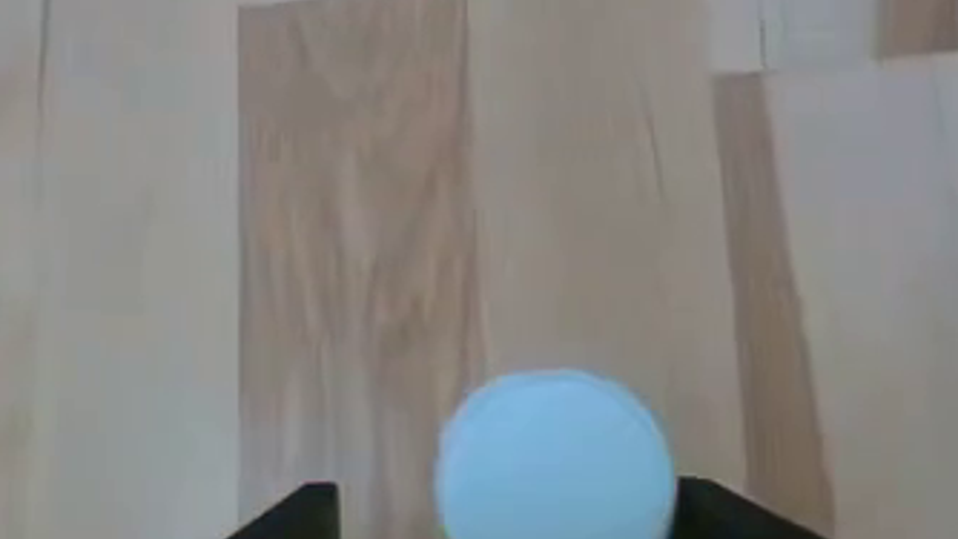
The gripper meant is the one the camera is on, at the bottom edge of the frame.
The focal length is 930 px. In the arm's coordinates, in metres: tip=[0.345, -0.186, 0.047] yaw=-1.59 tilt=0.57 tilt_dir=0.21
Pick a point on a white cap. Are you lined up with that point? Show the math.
White cap: at (557, 485)
Going straight down, the gripper lands at: (515, 526)
Offset right in the picture: about 0.006 m
Offset up in the picture: about 0.004 m
Picture right, in the arm's axes = (cos(yaw), sin(yaw)) = (cos(-1.59), sin(-1.59)) = (-0.019, -1.000)
Picture up, in the arm's axes = (-sin(yaw), cos(yaw)) = (1.000, -0.019)
Move = offset right * picture right + offset up * picture up = 0.006 * (-0.019, -1.000) + 0.004 * (1.000, -0.019) = (0.004, -0.006) m
Target = tip + move = (0.345, -0.186) + (0.004, -0.006) = (0.349, -0.192) m
Length of the move = sqrt(0.004^2 + (-0.006)^2) = 0.007 m
Lined up (within 0.02 m)? 0.007 < 0.02, so yes
